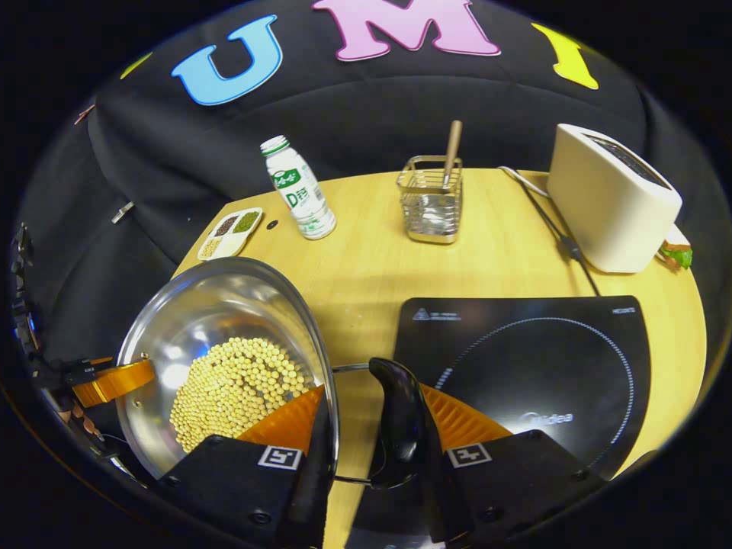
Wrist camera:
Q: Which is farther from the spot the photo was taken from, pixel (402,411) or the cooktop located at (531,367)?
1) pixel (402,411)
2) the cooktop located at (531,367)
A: 2)
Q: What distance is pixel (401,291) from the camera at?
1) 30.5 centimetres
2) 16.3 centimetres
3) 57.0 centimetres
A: 1)
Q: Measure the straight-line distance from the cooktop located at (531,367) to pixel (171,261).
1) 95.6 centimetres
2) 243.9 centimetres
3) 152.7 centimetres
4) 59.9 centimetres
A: 1)
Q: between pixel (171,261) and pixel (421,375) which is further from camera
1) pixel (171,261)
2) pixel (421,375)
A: 1)
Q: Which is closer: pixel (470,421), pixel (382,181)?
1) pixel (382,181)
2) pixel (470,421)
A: 2)
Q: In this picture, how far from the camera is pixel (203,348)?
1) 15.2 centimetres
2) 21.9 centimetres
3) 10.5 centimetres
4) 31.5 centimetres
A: 2)
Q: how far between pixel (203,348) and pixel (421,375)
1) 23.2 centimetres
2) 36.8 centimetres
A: 1)
